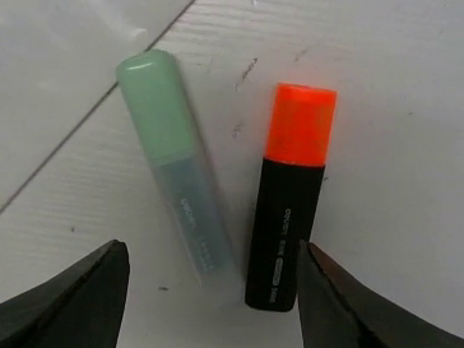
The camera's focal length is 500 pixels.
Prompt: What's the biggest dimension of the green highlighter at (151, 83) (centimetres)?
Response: 11.7 centimetres.

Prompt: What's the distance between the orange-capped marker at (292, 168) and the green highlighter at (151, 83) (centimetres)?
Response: 6.8 centimetres.

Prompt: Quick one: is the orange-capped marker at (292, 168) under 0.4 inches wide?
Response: No.

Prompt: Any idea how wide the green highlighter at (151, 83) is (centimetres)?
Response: 2.3 centimetres.

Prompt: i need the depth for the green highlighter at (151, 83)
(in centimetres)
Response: 20.0 centimetres.

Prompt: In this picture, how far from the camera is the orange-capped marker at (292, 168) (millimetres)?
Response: 213 millimetres.

